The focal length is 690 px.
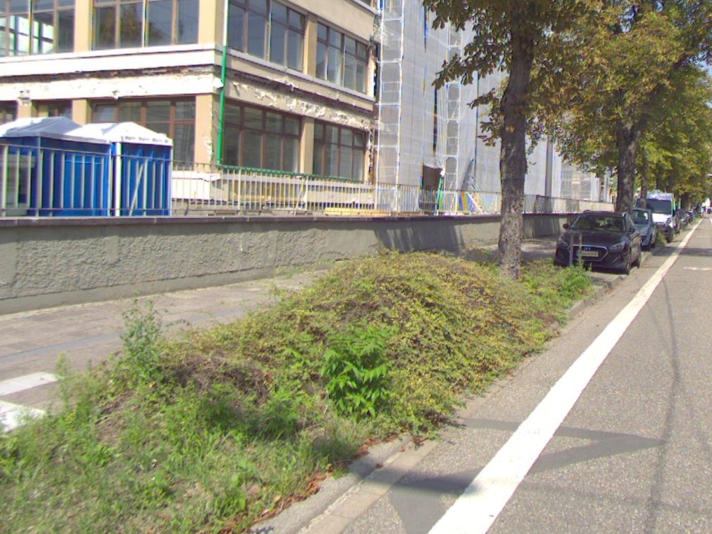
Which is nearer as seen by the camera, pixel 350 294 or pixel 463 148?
pixel 350 294

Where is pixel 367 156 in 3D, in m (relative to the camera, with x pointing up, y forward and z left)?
(5.28, 34.17, -0.62)

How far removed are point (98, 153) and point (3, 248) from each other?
2729mm

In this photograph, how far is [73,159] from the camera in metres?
8.43

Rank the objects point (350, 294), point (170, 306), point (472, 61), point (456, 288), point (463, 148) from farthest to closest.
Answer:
point (463, 148) > point (472, 61) > point (170, 306) > point (456, 288) > point (350, 294)

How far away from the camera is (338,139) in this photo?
31735mm

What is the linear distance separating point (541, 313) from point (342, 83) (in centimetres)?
2785

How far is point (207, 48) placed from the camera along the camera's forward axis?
77.5 feet

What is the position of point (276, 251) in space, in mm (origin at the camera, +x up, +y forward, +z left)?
(268, 11815, 1296)

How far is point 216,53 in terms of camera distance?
2363cm

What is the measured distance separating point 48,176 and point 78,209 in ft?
1.98

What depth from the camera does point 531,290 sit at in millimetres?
9026

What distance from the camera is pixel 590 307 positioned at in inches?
405

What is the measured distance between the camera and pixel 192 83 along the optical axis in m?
24.0

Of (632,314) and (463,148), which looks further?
(463,148)

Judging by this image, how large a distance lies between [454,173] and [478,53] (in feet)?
94.4

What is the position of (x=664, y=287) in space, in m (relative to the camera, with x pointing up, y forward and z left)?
(-0.39, 12.50, -5.76)

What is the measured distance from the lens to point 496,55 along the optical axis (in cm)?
1039

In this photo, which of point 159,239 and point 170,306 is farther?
point 159,239

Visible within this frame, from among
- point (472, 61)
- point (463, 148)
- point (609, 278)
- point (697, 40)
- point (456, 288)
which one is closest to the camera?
point (456, 288)

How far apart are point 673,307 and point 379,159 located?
87.2 feet

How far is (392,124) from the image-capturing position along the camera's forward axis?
3622 centimetres

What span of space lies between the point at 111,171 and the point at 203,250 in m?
1.69
